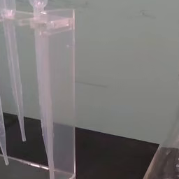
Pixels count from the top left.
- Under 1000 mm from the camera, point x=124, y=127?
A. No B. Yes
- B.
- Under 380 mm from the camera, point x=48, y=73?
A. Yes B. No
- A.
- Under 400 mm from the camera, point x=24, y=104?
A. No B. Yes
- A.
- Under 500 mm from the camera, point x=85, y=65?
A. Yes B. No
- B.
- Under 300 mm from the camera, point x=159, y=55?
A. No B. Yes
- A.
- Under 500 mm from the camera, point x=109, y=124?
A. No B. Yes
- A.
